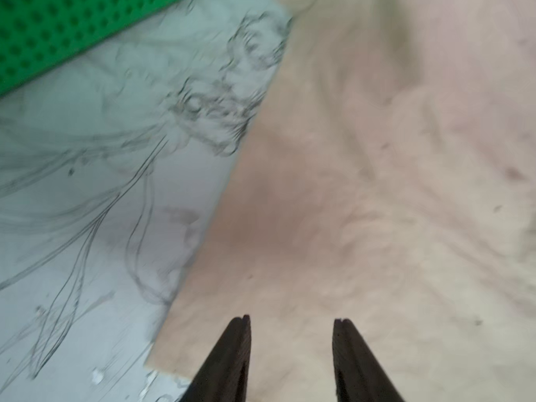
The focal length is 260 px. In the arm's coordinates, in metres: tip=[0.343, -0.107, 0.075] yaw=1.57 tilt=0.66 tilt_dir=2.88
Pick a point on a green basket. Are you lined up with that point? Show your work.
Green basket: at (20, 10)
Where the gripper would land if lowered vertically: (273, 293)
Error right in the picture ≈ -0.116 m
Error up in the picture ≈ 0.124 m
Picture right, in the arm's axes = (cos(yaw), sin(yaw)) = (cos(1.57), sin(1.57)) = (0.001, 1.000)
Picture up, in the arm's axes = (-sin(yaw), cos(yaw)) = (-1.000, 0.001)
Move = error right × picture right + error up × picture up = -0.116 × (0.001, 1.000) + 0.124 × (-1.000, 0.001) = (-0.124, -0.116) m
Target = tip + move = (0.343, -0.107) + (-0.124, -0.116) = (0.219, -0.223) m
Length of the move = √((-0.124)² + (-0.116)²) = 0.170 m
Lined up (within 0.02 m)? 0.170 ≥ 0.02, so no
